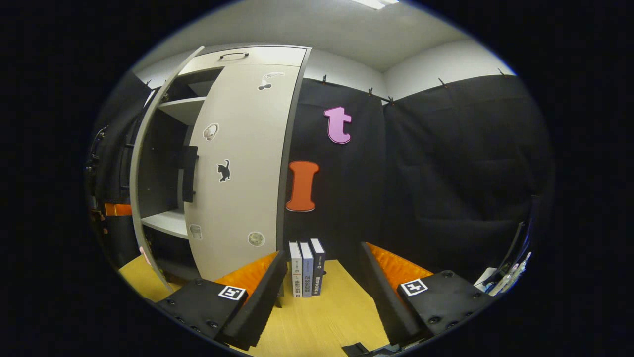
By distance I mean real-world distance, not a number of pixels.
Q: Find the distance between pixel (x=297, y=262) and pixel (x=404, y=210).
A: 71.3 centimetres
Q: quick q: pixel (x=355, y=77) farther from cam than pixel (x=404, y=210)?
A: yes
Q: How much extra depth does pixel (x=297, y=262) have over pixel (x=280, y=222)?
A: 14.2 centimetres
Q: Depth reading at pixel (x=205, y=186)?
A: 31.4 centimetres
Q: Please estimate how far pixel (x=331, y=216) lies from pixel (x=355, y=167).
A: 37.6 centimetres
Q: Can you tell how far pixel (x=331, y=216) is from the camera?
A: 94.5 centimetres
